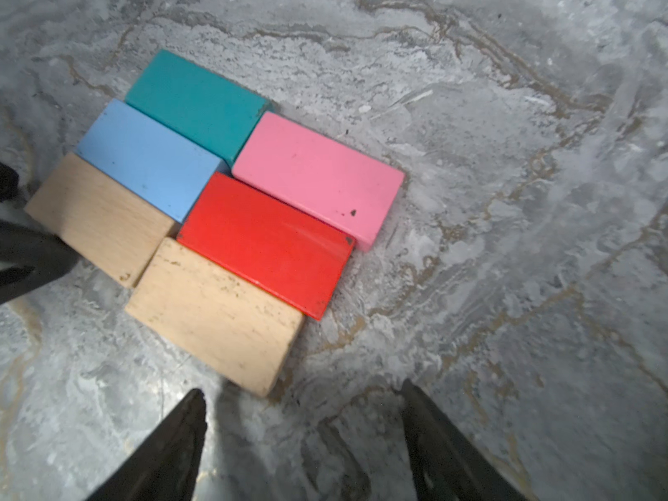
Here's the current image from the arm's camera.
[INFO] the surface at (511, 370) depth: 0.10 metres
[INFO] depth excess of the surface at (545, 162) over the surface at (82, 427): 0.03 metres
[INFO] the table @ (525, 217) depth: 0.12 metres
